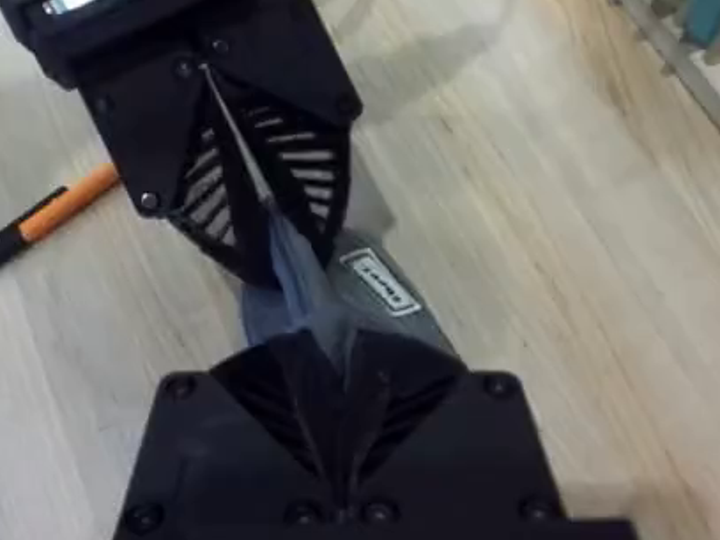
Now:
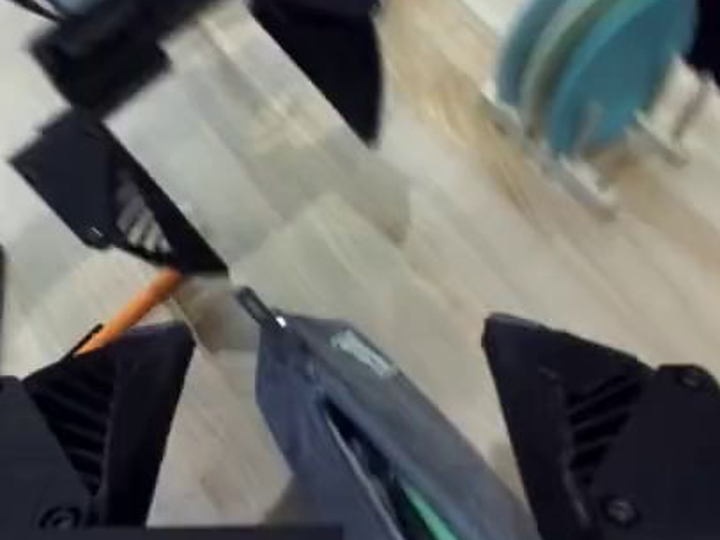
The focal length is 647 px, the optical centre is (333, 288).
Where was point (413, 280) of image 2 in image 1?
[462, 187]
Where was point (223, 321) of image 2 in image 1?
hidden
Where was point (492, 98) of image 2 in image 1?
out of view
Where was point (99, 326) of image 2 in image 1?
[62, 190]
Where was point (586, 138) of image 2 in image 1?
out of view
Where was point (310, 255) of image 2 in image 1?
hidden
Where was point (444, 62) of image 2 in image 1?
out of view
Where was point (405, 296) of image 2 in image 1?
[449, 206]
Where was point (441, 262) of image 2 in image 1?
[503, 169]
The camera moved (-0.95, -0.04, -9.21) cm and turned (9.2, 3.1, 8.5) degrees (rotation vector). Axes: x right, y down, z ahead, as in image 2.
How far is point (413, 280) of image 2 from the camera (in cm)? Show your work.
Same point in image 1: (462, 187)
Lens distortion: small
With the camera's turn undone = (462, 187) rotated by (-9.2, -3.1, -8.5) degrees = (416, 277)
Disparity in x = 416 - 413 = 3 px, too small to triangulate
Estimated depth ~ 42.8 cm
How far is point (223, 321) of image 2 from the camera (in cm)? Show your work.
Same point in image 1: hidden, so can't triangulate
Estimated depth ~ 42.7 cm
